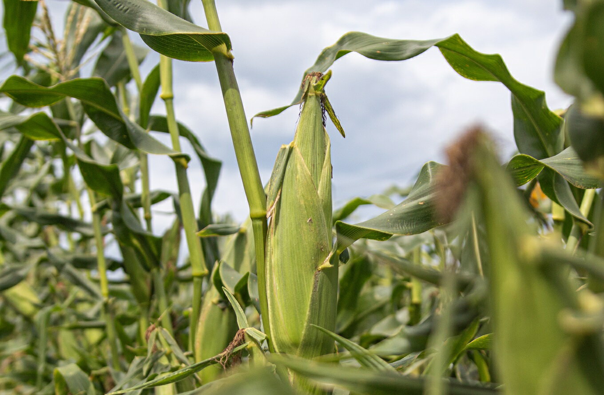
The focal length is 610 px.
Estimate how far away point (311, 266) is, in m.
0.522
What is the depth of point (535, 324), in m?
0.315
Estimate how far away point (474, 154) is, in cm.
33.2
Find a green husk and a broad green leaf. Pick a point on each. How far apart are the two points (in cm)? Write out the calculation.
Green husk: at (303, 237), depth ≈ 52.3 cm
Broad green leaf: at (466, 65), depth ≈ 62.9 cm
Difference in the image plane ≈ 23.9 cm
Depth difference = 62.9 - 52.3 = 10.6 cm
Distance = sqrt(difference in the image plane^2 + depth difference^2) = sqrt(23.9^2 + 10.6^2) = 26.1 cm
